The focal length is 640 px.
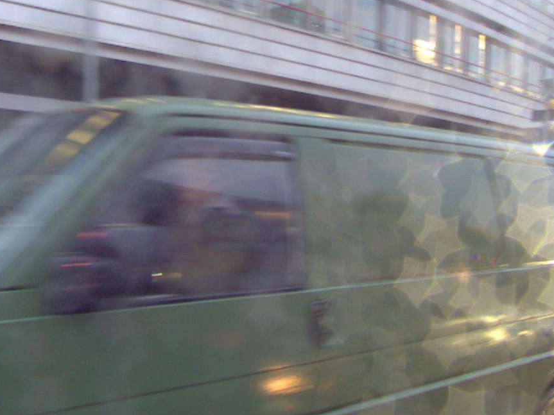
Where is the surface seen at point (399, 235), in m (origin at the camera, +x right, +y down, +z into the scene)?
(0.48, 0.11, 2.55)

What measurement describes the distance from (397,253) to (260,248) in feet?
1.92

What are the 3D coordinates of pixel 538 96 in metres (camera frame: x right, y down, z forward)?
(9.63, -3.95, 24.48)

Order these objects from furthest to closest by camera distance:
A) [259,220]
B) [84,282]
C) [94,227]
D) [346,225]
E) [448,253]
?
[84,282] → [448,253] → [259,220] → [346,225] → [94,227]

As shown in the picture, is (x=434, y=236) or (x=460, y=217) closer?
(x=434, y=236)

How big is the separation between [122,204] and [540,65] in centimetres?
2670

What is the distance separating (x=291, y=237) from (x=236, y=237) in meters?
0.26

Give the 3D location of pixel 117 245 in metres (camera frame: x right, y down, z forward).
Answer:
(-0.84, 0.20, 3.31)

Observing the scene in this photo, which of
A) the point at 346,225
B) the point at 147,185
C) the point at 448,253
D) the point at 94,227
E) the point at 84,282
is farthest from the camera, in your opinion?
the point at 84,282

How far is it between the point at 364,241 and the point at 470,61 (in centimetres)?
101

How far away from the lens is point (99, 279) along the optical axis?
326 cm

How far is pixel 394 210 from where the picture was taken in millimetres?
2578

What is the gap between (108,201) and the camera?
172 cm

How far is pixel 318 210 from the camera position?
7.64 ft

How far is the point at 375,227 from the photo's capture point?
2.46m

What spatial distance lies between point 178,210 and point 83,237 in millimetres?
320

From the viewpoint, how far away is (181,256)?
8.22 ft

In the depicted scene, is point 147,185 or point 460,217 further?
point 460,217

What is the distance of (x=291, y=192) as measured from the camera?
2.46m

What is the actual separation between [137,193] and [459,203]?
1.60 meters

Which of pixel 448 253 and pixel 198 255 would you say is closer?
pixel 198 255

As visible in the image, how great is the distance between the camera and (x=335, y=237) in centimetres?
225

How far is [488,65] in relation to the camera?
2868mm
